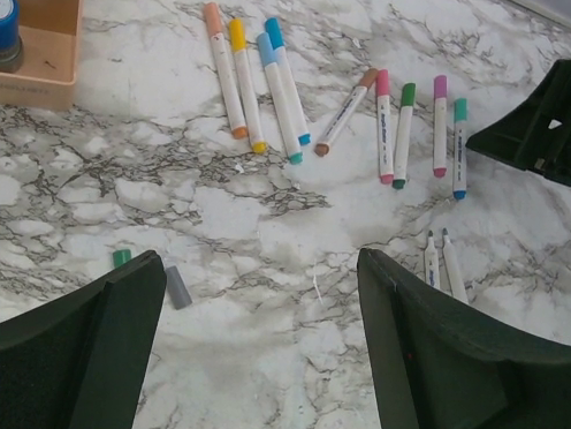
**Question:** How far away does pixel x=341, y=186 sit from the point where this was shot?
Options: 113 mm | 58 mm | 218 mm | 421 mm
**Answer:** 421 mm

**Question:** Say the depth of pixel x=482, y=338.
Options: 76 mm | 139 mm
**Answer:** 76 mm

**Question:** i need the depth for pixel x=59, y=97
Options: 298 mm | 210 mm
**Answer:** 298 mm

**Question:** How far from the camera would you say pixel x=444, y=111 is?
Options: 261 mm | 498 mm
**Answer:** 498 mm

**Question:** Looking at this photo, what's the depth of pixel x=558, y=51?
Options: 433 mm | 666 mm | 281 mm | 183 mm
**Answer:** 666 mm

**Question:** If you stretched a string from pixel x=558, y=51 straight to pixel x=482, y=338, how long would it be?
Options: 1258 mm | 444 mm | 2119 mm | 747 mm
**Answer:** 747 mm

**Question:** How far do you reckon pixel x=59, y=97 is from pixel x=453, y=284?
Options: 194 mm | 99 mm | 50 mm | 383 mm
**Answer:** 383 mm

